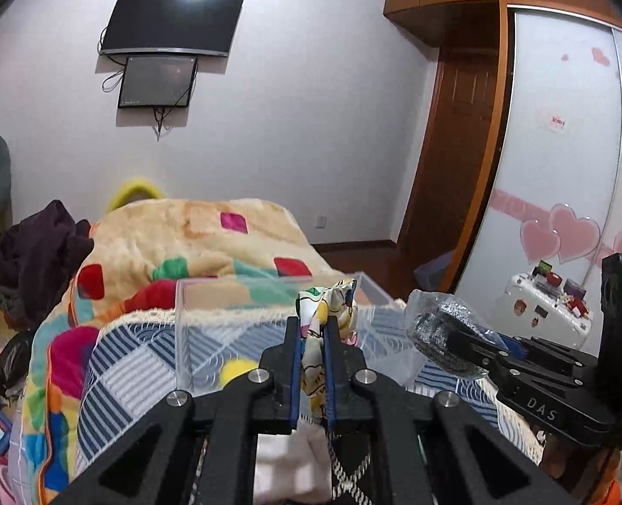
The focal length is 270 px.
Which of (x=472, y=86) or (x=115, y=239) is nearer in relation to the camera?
(x=115, y=239)

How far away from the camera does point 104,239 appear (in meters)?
0.558

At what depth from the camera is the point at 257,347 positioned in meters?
0.306

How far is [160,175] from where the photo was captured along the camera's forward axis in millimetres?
1280

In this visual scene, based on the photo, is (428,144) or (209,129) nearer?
(209,129)

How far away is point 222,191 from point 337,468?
1568 millimetres

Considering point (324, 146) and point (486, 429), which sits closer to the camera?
point (486, 429)

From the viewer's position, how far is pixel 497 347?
5.72 inches

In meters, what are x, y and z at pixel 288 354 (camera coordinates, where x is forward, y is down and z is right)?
(0.097, 0.039, -0.009)

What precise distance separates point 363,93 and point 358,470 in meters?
2.056

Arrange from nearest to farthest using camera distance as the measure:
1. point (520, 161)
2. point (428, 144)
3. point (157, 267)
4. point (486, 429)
point (486, 429), point (157, 267), point (520, 161), point (428, 144)

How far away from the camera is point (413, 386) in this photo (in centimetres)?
28.4

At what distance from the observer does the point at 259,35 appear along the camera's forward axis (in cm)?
115.5

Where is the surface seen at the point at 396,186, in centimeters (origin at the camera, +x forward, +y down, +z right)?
(226.4, -59.8, 77.0)

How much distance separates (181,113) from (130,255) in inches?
40.41

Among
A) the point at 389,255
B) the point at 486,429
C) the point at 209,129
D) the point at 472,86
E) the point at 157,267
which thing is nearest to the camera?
the point at 486,429

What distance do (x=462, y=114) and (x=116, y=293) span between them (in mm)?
2385

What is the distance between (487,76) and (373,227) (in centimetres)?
170.7

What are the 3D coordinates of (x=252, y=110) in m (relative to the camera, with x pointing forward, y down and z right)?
(1.382, -0.834, -0.347)

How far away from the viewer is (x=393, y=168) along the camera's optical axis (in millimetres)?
2149

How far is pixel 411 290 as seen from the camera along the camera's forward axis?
184.9 centimetres

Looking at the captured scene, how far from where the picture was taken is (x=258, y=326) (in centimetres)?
34.3

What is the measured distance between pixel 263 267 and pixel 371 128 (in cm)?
166.7
